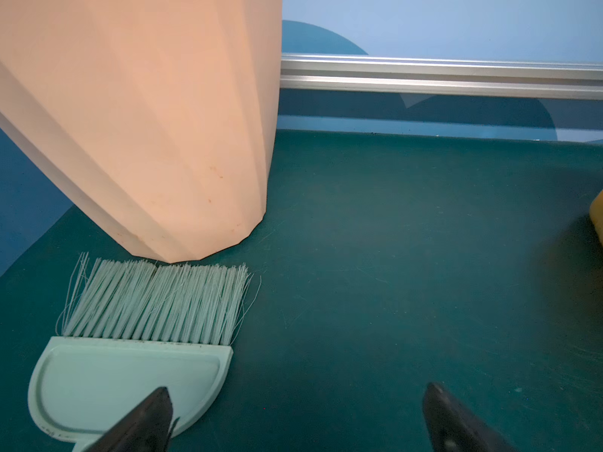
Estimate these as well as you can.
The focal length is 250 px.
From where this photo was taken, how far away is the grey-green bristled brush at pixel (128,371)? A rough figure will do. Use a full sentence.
The z-distance from the camera to the grey-green bristled brush at pixel (128,371) is 14 cm.
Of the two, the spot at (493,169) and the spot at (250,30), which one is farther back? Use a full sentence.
Seen from the camera, of the spot at (493,169) and the spot at (250,30) the further one is the spot at (493,169).
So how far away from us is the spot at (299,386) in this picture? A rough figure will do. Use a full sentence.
The distance between the lens and the spot at (299,386) is 15 cm.
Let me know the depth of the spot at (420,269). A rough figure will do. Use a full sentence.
The estimated depth of the spot at (420,269) from the camera is 21 cm.
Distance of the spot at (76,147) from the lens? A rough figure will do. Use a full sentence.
Relative to the camera, the spot at (76,147) sits at a depth of 12 cm.
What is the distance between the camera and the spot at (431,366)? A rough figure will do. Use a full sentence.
In camera coordinates, the spot at (431,366) has a depth of 16 cm.
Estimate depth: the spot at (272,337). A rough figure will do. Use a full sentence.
The spot at (272,337) lies at roughly 17 cm from the camera.
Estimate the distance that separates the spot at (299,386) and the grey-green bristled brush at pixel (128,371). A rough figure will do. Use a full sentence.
The direct distance between the spot at (299,386) and the grey-green bristled brush at pixel (128,371) works out to 10 cm.
